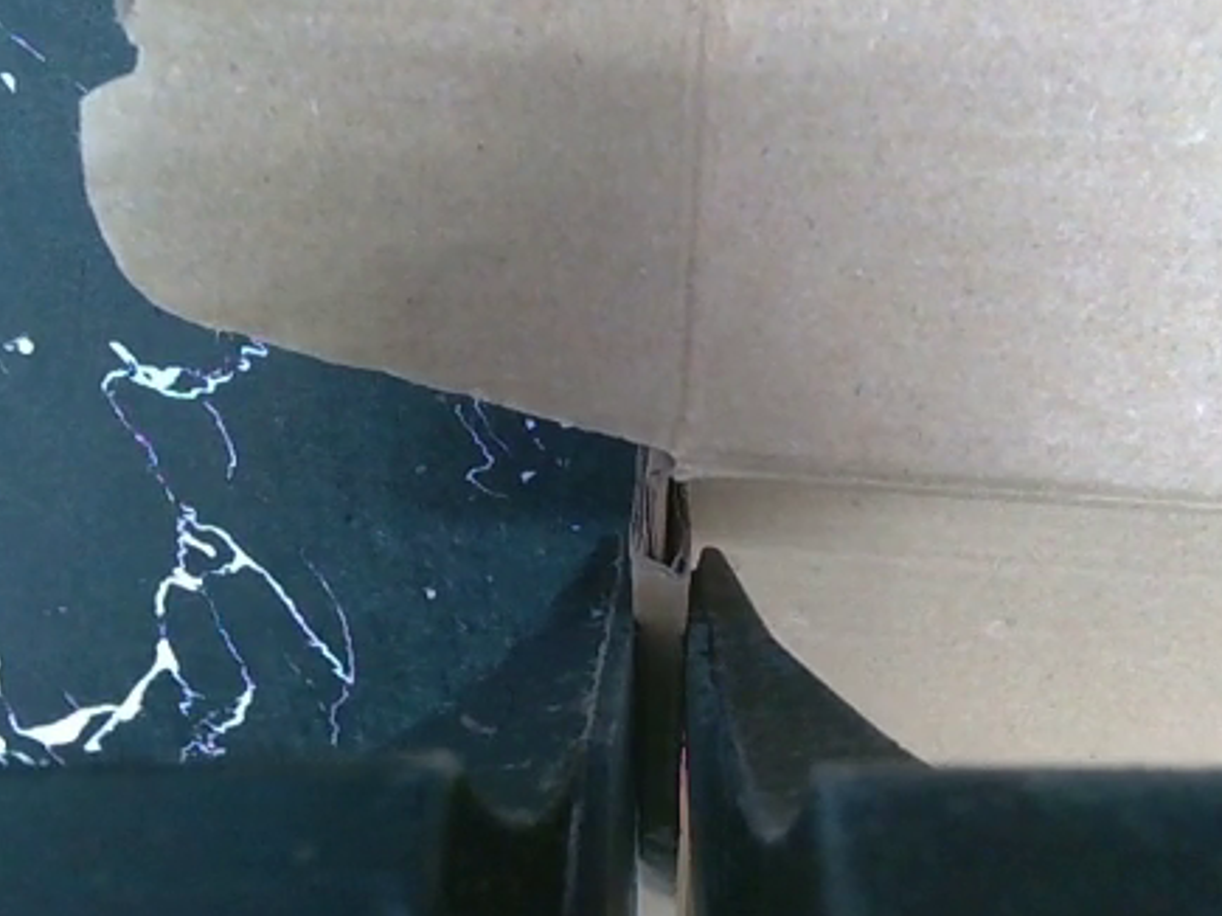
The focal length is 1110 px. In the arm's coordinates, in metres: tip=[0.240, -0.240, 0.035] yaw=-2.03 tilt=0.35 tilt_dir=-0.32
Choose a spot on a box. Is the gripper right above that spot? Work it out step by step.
Box: pixel (1037, 161)
Where the gripper would land: (669, 510)
Error right in the picture ≈ 0.034 m
Error up in the picture ≈ 0.064 m
Picture right, in the arm's axes = (cos(yaw), sin(yaw)) = (cos(-2.03), sin(-2.03)) = (-0.443, -0.896)
Picture up, in the arm's axes = (-sin(yaw), cos(yaw)) = (0.896, -0.443)
Move = error right · picture right + error up · picture up = 0.034 · (-0.443, -0.896) + 0.064 · (0.896, -0.443) = (0.042, -0.059) m
New position = tip + move = (0.240, -0.240) + (0.042, -0.059) = (0.282, -0.299) m
Distance to move = √(0.042² + (-0.059)²) = 0.072 m
Lined up (within 0.02 m)? 0.072 ≥ 0.02, so no
